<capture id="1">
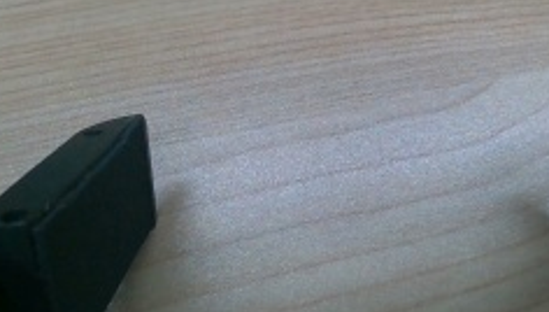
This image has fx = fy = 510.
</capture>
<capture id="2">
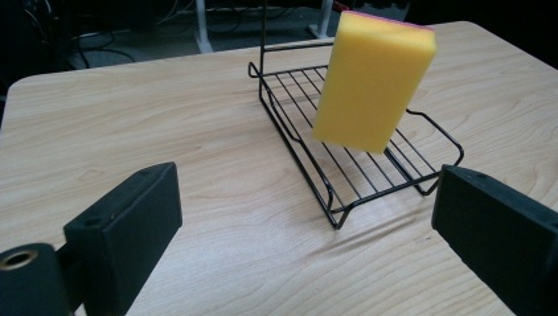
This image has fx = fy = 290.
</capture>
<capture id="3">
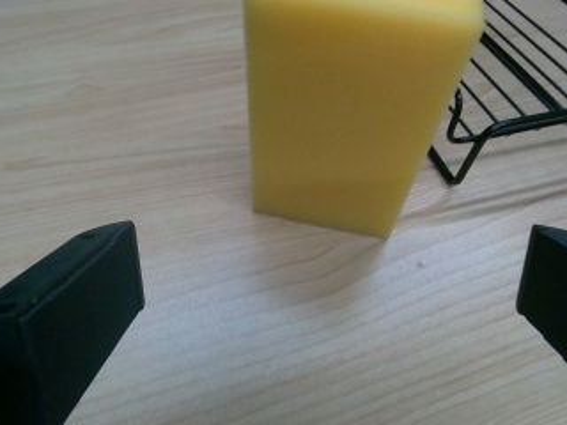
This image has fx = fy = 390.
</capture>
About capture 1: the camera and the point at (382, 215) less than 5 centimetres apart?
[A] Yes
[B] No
[B]
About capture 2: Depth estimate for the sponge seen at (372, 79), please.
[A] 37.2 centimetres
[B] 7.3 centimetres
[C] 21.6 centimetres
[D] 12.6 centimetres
[C]
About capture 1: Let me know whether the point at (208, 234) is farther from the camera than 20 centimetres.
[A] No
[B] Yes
[A]
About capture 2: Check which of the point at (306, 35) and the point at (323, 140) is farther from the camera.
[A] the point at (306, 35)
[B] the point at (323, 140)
[A]
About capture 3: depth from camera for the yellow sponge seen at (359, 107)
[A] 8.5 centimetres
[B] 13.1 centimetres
[B]
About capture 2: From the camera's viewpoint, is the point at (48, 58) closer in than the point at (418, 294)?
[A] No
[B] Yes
[A]
